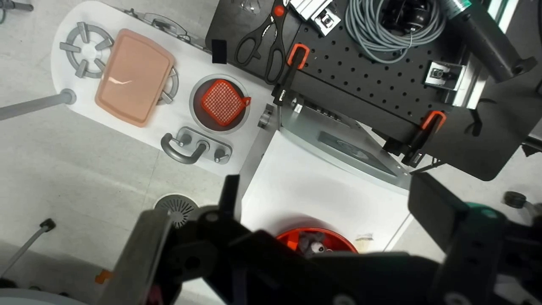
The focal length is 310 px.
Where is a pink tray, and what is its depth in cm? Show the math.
Pixel: (136, 78)
Edges: (119, 119), (152, 40)
Apparent size = sqrt((152 - 119)^2 + (119 - 40)^2) = 86 px
Physical size: about 23.0 cm
Depth = focal length * physical size / apparent size = 310 * 23.0 / 86 = 82.9 cm
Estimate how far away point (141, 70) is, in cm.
80.2
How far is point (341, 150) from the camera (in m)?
0.47
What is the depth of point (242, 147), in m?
0.88
